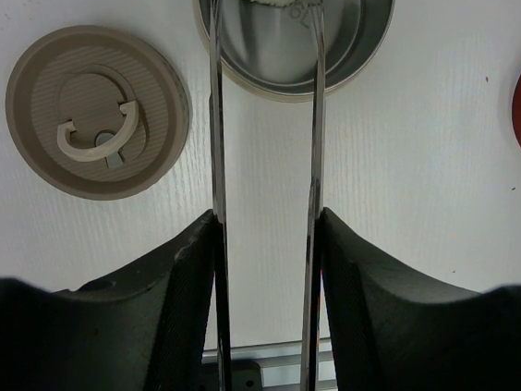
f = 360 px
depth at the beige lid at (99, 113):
24 cm
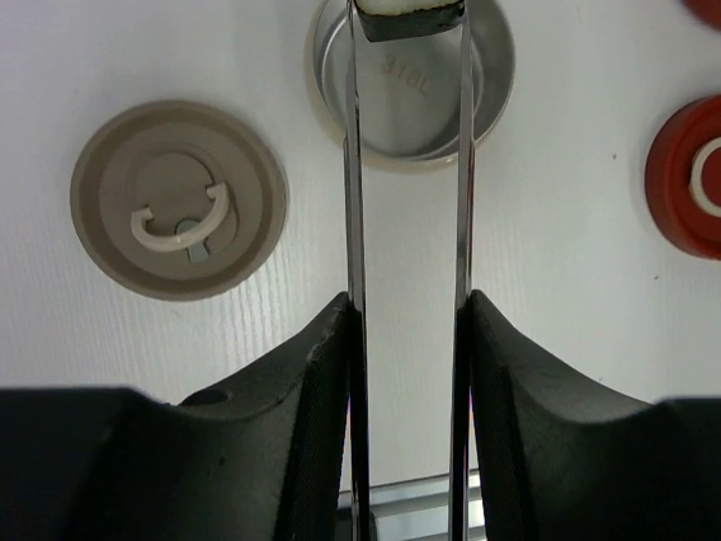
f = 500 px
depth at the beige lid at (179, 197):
28 cm
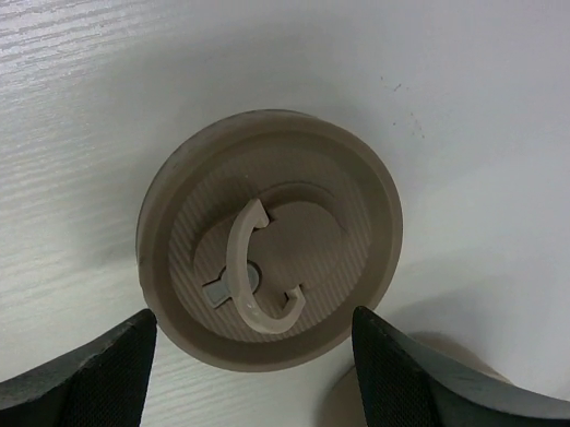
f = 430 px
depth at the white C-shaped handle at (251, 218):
16 cm
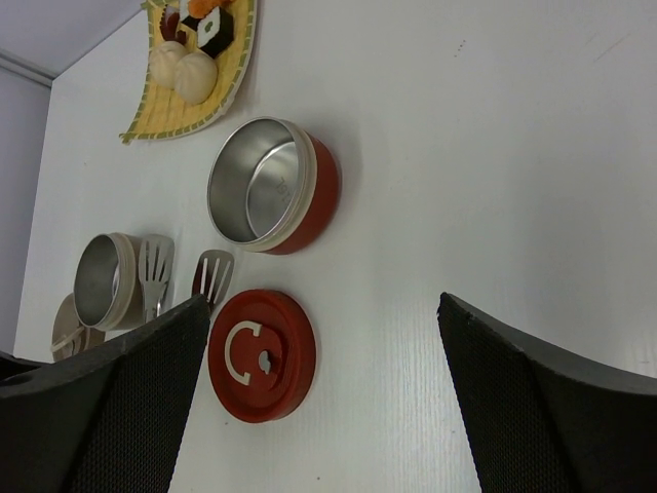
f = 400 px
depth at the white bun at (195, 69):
45 cm
